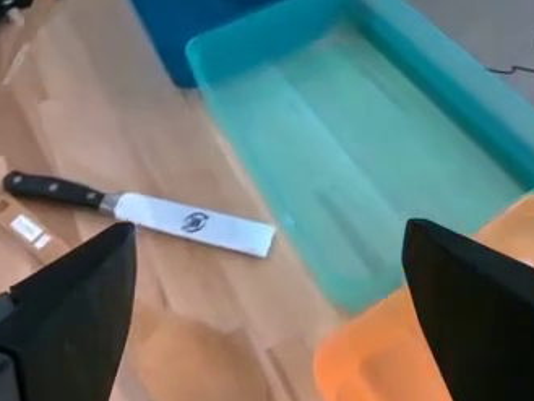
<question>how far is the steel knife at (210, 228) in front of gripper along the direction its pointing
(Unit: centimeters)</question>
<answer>26.6 cm.</answer>
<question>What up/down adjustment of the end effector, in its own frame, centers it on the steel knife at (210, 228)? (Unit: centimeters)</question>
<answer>14.3 cm down.</answer>
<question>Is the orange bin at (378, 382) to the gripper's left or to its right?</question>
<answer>Right.</answer>
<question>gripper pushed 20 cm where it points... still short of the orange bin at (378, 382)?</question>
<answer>No.</answer>
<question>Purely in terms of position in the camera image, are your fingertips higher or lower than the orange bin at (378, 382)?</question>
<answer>Higher.</answer>
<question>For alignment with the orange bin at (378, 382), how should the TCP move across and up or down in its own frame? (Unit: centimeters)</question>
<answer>8.2 cm right, 19.3 cm down.</answer>
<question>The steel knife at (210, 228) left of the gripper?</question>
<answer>Yes.</answer>
